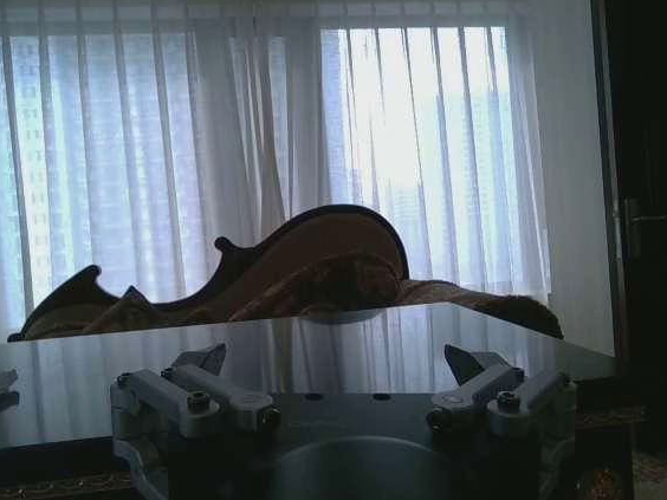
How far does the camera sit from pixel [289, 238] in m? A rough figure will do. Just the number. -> 2.0
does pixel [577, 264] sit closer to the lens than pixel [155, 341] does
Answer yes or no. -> No
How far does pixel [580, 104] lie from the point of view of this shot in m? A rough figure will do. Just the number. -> 2.0
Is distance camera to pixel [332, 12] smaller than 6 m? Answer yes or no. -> Yes
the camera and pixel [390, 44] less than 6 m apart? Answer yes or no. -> Yes
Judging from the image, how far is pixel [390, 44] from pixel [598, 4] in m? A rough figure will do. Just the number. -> 1.2
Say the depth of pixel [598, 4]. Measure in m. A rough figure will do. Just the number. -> 1.8
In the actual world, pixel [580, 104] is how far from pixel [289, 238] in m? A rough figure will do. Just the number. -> 1.4
